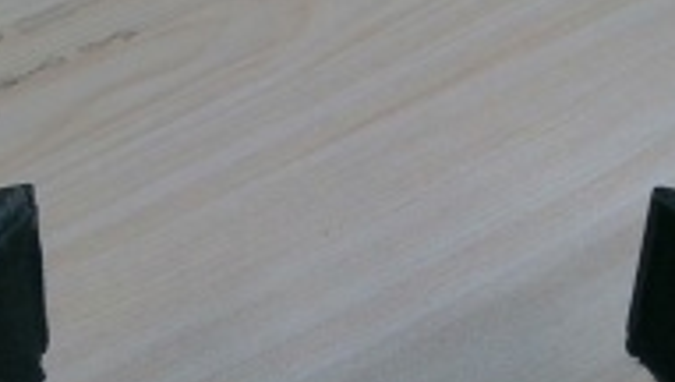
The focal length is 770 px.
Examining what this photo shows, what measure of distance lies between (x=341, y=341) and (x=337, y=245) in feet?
0.083

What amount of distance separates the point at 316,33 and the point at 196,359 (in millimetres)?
109

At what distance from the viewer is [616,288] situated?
0.177m

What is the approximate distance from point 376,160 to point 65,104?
9.5 cm

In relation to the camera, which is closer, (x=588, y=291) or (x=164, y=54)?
(x=588, y=291)

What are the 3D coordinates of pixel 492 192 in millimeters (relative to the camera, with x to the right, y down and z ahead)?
(38, 0, 195)

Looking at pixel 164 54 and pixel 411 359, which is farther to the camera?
pixel 164 54

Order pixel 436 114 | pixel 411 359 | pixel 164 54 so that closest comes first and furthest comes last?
pixel 411 359 → pixel 436 114 → pixel 164 54

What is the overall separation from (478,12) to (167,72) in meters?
0.095

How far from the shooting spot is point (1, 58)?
0.237 metres

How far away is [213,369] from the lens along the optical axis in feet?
0.558

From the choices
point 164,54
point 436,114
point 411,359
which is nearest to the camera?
point 411,359

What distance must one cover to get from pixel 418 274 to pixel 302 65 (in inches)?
3.04

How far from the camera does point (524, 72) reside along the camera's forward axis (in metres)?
0.219

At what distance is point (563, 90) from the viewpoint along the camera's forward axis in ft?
0.701

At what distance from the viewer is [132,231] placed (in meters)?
0.194

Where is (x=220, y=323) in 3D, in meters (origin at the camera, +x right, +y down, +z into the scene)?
(-0.027, 0.031, 0.177)

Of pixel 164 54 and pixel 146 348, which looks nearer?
pixel 146 348

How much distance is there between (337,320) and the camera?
0.176m

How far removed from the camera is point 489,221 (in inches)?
7.48

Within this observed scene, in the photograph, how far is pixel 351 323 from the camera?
0.175 meters

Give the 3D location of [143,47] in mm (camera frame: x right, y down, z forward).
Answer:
(-61, -45, 235)

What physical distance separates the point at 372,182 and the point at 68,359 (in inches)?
3.38
